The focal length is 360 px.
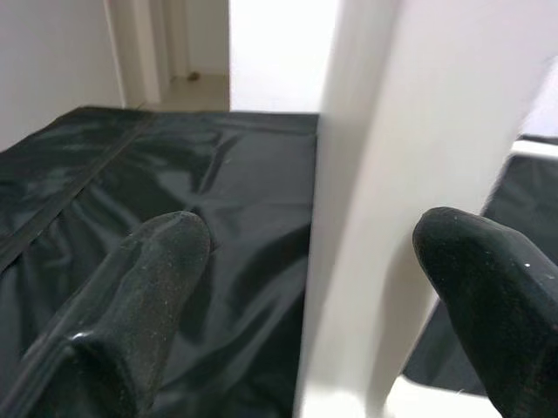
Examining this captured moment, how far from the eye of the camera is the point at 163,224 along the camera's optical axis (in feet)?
0.281

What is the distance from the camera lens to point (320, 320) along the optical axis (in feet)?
0.427

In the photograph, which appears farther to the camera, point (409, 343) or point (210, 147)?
point (210, 147)

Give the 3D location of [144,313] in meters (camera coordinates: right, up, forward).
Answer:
(-0.025, -0.019, 0.064)

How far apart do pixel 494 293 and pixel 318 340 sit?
80 mm

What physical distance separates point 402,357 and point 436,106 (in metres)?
0.093

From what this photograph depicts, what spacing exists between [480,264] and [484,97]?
0.133 feet

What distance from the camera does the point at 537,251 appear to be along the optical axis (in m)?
0.067

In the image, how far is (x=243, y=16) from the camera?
602 mm

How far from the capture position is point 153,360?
0.067 m

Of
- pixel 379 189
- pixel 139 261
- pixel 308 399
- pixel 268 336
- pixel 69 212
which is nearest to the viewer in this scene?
pixel 139 261

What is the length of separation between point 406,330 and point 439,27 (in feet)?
0.311

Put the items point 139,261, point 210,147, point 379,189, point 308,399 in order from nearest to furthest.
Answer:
point 139,261 → point 379,189 → point 308,399 → point 210,147

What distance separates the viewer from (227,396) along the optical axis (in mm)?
225

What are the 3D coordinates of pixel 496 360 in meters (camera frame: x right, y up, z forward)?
(0.041, -0.029, 0.067)

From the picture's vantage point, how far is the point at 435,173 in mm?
95

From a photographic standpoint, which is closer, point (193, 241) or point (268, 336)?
point (193, 241)

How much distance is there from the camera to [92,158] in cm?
48.8

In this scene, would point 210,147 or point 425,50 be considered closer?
point 425,50

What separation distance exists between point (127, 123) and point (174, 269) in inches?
24.41

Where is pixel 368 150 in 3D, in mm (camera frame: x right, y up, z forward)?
(23, 16, 95)

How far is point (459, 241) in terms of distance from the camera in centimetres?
7.9

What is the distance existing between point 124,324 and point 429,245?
7.3 centimetres
